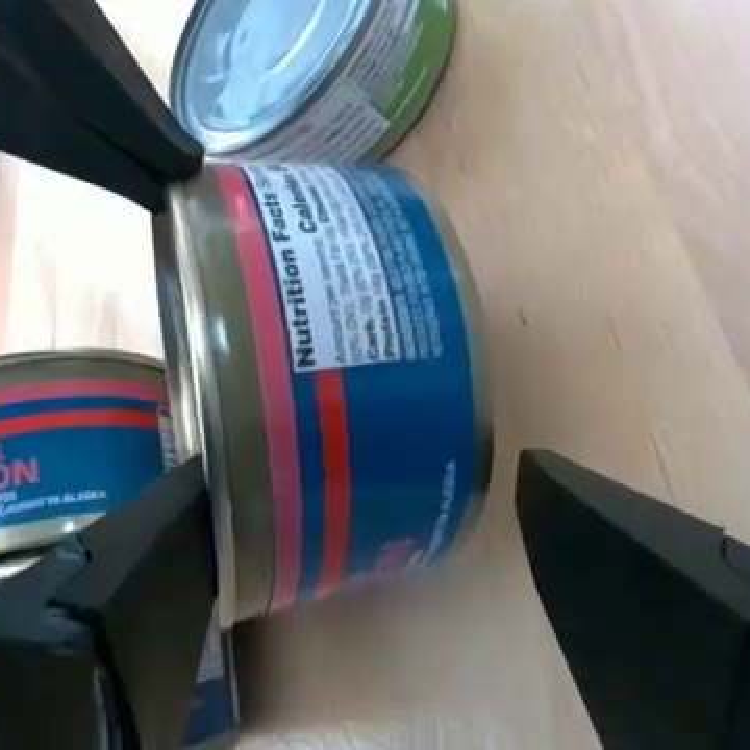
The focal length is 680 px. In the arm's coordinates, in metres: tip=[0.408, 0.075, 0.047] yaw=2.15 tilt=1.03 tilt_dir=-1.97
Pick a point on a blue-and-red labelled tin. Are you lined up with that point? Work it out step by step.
Blue-and-red labelled tin: at (348, 357)
Spot straight below the gripper: (364, 494)
Gap right in the picture ≈ 0.012 m, after correcting for the viewing angle (in raw pixels, the point is left of the landing spot)
Gap up in the picture ≈ 0.014 m
Picture right, in the arm's axes = (cos(yaw), sin(yaw)) = (cos(2.15), sin(2.15)) = (-0.547, 0.837)
Picture up, in the arm's axes = (-sin(yaw), cos(yaw)) = (-0.837, -0.547)
Move = gap right × picture right + gap up × picture up = 0.012 × (-0.547, 0.837) + 0.014 × (-0.837, -0.547) = (-0.018, 0.002) m
Goal = tip + move = (0.408, 0.075) + (-0.018, 0.002) = (0.390, 0.077) m
Length of the move = √((-0.018)² + 0.002²) = 0.018 m
Lined up (within 0.02 m)? 0.018 < 0.02, so yes
